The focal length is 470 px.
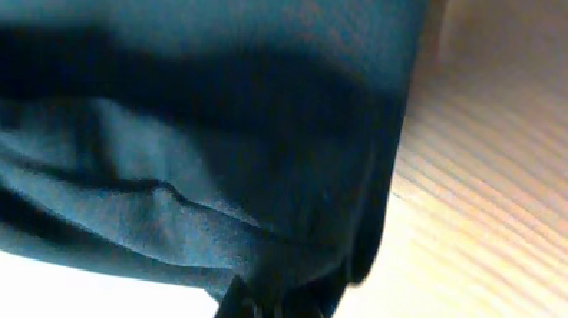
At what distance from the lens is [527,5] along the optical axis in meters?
0.094

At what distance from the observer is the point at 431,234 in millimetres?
126

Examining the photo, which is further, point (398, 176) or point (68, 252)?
point (68, 252)

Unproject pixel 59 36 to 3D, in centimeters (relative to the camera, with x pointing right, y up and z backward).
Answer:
(-6.5, 3.5, -13.0)

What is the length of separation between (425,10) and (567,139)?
4.4cm

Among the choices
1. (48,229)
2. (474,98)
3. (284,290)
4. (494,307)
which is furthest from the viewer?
(48,229)

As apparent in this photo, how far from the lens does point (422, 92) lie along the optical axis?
0.355ft

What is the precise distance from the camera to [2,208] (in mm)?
165

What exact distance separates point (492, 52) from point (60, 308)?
174 millimetres

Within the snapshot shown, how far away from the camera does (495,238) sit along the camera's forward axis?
122mm

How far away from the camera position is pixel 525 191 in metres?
0.114

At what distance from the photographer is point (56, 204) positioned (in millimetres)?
158

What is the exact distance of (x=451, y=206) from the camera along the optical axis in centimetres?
12.0

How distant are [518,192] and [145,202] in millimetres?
106

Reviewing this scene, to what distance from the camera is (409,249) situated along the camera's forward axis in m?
0.129

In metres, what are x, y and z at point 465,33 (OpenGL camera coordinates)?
(0.039, 0.027, -0.099)

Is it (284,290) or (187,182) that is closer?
(284,290)

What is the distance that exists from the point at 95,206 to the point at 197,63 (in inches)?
2.56

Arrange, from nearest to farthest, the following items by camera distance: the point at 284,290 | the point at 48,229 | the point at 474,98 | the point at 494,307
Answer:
the point at 284,290 → the point at 474,98 → the point at 494,307 → the point at 48,229

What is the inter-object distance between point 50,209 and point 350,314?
10.7 centimetres

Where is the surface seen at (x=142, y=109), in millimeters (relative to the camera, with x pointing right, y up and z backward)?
(-42, 15, -135)

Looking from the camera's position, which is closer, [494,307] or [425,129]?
[425,129]

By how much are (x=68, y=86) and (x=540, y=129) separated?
128 mm
